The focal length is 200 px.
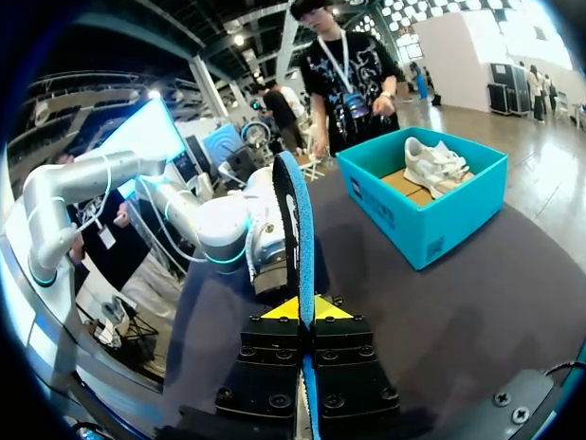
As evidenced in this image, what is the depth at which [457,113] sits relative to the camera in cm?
294.0

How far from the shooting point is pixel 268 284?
229 mm

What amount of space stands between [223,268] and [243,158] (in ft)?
7.372

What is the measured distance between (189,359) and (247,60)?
315.20 inches

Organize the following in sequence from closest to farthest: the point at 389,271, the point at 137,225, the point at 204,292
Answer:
the point at 389,271 → the point at 204,292 → the point at 137,225

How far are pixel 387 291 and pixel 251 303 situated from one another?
29.4 cm

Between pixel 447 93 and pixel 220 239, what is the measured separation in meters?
6.286

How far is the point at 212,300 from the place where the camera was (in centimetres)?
49.1

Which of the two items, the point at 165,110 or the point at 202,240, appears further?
the point at 165,110

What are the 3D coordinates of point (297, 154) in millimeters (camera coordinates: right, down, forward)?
(42, -753, 2198)

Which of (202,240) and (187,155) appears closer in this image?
(202,240)

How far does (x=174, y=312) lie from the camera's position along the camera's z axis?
3.401 feet

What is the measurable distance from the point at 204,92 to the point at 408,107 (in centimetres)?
627.4

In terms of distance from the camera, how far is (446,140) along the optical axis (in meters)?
0.387

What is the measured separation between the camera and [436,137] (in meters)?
0.421

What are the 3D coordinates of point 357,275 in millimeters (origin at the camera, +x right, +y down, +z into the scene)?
(127, 110, 370)

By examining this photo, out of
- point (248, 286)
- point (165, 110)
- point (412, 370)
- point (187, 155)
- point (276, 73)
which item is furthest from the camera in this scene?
point (276, 73)

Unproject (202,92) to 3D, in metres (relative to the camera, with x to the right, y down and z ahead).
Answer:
(-3.050, -4.158, 5.087)

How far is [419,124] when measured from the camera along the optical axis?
304.7cm

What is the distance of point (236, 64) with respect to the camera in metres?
5.434

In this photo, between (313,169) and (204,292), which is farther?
(313,169)

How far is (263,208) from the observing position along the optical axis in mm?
339

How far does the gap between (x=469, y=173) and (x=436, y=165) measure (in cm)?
9.1
